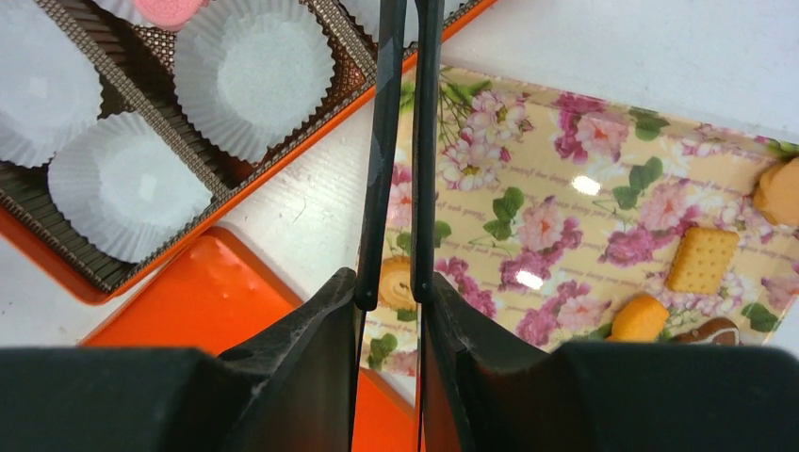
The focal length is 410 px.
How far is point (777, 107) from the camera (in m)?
0.246
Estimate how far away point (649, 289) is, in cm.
28.6
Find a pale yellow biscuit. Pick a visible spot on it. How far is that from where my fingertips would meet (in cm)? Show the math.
Where the fingertips would meet: pixel (388, 275), depth ≈ 14.9 cm
Pale yellow biscuit: pixel (709, 245), depth ≈ 26.4 cm
Ahead = object depth - fingertip depth = 26.4 - 14.9 = 11.5 cm
Right of the fingertips ≈ 20.7 cm
Down from the fingertips ≈ -0.5 cm
Distance = sqrt(ahead^2 + right^2 + down^2) = sqrt(11.5^2 + 20.7^2 + (-0.5)^2) = 23.7 cm
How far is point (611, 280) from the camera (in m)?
0.284
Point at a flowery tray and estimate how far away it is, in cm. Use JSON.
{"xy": [580, 178], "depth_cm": 25.9}
